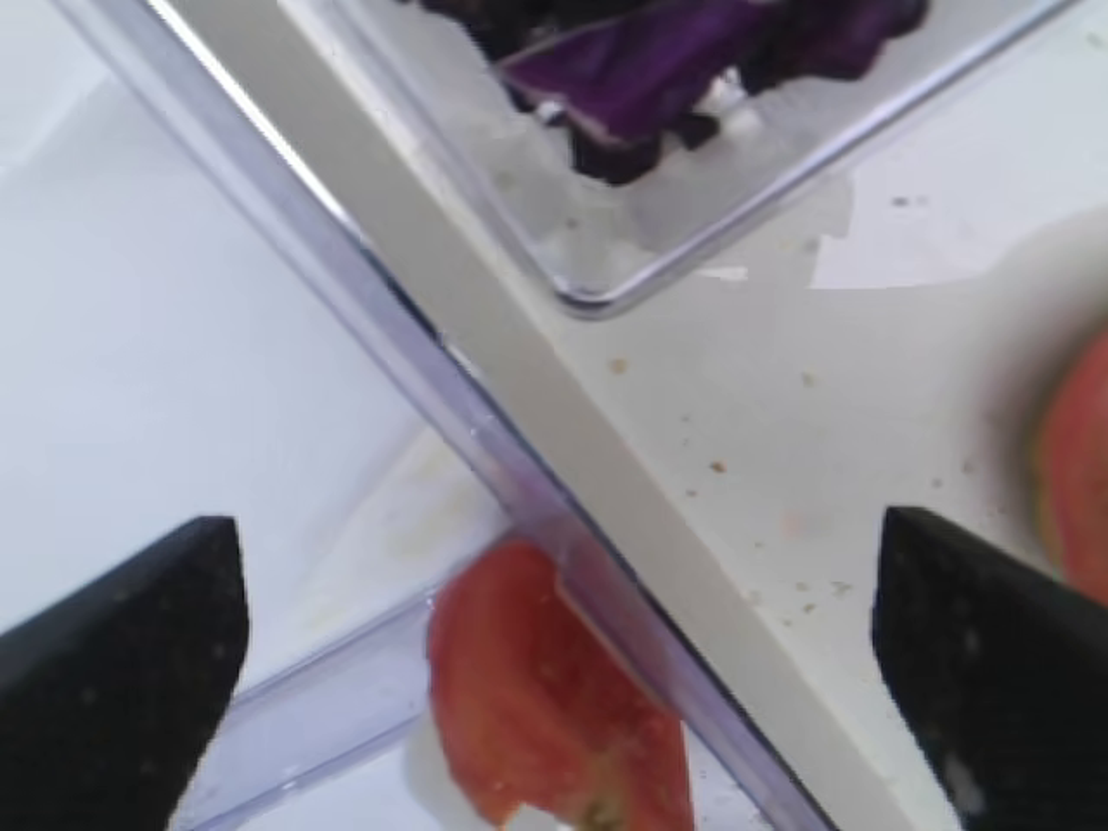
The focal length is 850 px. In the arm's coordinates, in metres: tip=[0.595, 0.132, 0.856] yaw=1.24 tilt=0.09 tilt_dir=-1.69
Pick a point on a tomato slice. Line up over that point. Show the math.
Tomato slice: pixel (547, 727)
Where the gripper would land: (586, 382)
Error right in the picture ≈ -0.005 m
Error up in the picture ≈ -0.053 m
Picture right, in the arm's axes = (cos(yaw), sin(yaw)) = (cos(1.24), sin(1.24)) = (0.325, 0.946)
Picture up, in the arm's axes = (-sin(yaw), cos(yaw)) = (-0.946, 0.325)
Move = error right × picture right + error up × picture up = -0.005 × (0.325, 0.946) + (-0.053) × (-0.946, 0.325) = (0.049, -0.022) m
Goal = tip + move = (0.595, 0.132) + (0.049, -0.022) = (0.644, 0.110) m
Distance to move = √(0.049² + (-0.022)²) = 0.054 m
Lined up before moving (within 0.02 m)? 0.054 ≥ 0.02, so no
